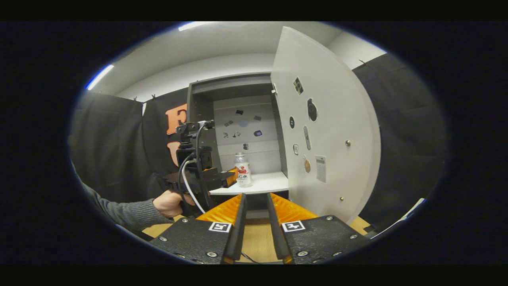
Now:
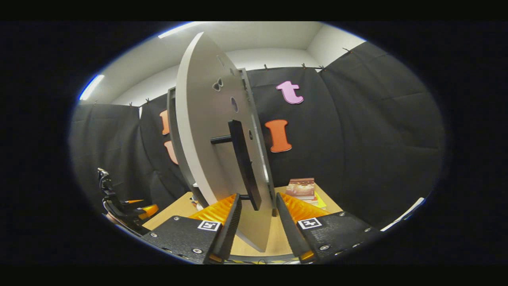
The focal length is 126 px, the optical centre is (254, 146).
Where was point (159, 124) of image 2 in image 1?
[163, 122]
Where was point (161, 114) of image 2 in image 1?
[167, 112]
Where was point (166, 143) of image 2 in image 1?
[169, 144]
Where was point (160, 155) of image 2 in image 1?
[161, 157]
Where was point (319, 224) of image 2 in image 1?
on the gripper
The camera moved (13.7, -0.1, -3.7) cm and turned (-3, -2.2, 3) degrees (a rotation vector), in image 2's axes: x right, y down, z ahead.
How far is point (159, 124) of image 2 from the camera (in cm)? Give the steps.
In image 1: (163, 122)
Lens distortion: too large to triangulate
Depth by eye ≈ 83.3 cm
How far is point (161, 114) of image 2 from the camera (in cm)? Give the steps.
In image 1: (167, 112)
Lens distortion: too large to triangulate
Depth by eye ≈ 82.3 cm
